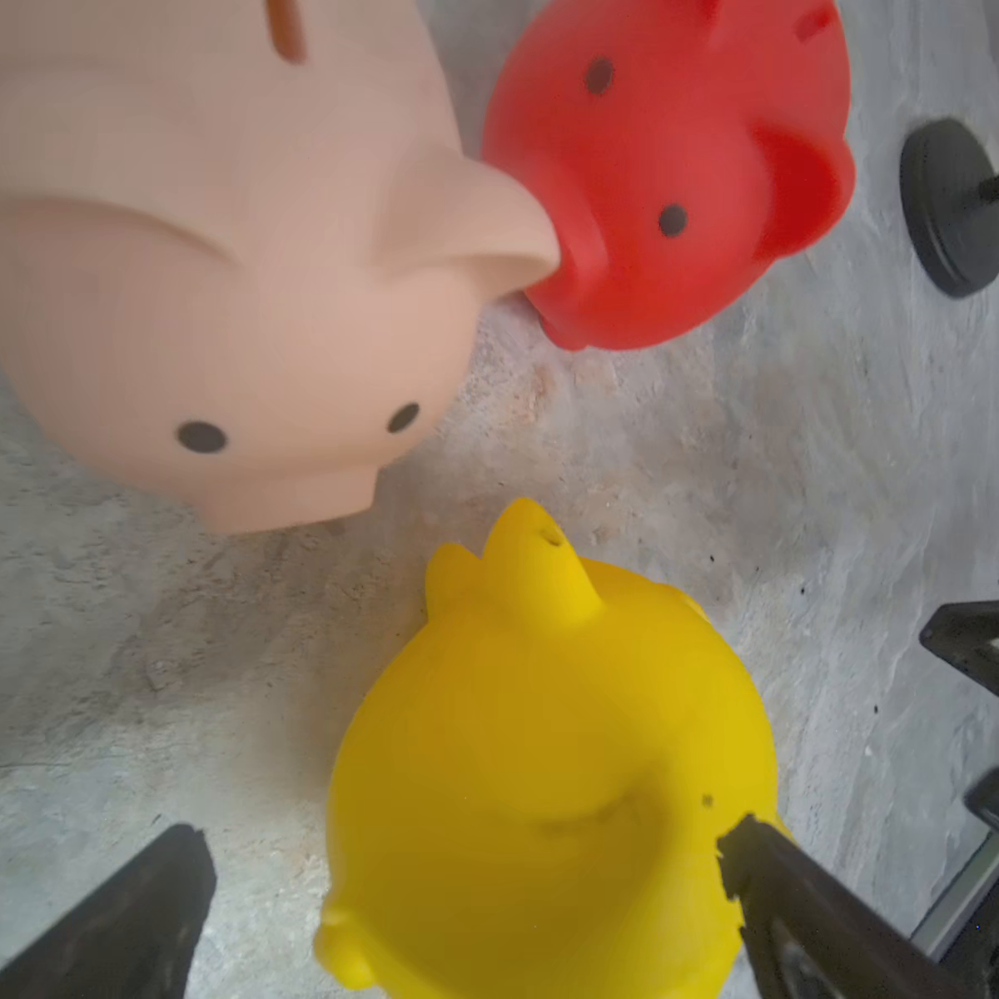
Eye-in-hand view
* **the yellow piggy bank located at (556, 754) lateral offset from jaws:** right by 15 millimeters
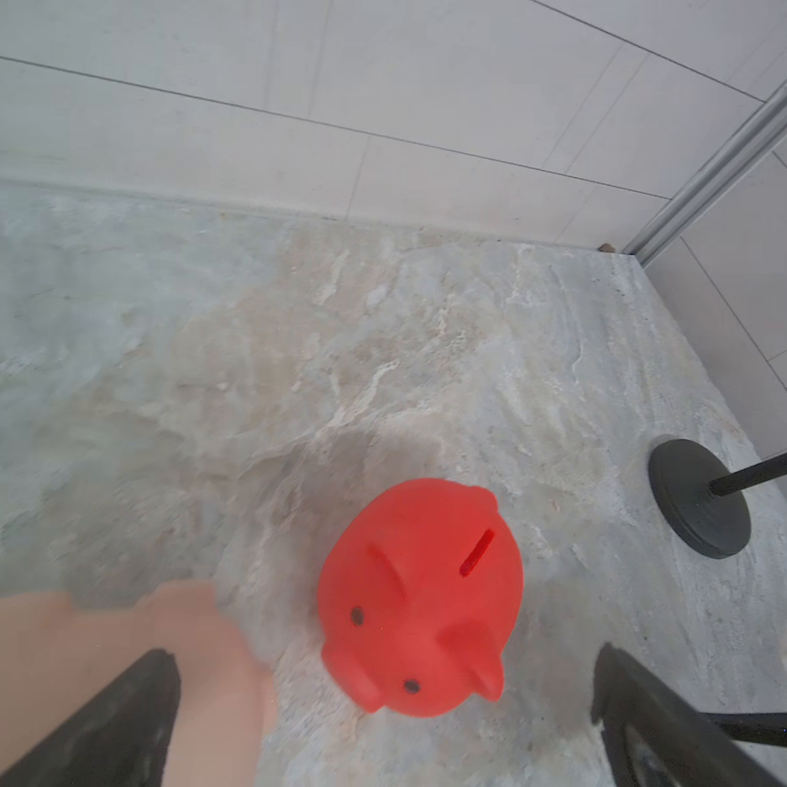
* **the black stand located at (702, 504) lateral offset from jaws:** right by 296 millimeters
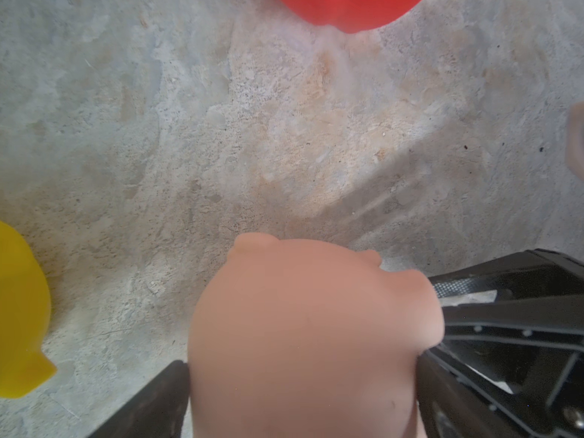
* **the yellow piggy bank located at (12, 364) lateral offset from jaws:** left by 123 millimeters
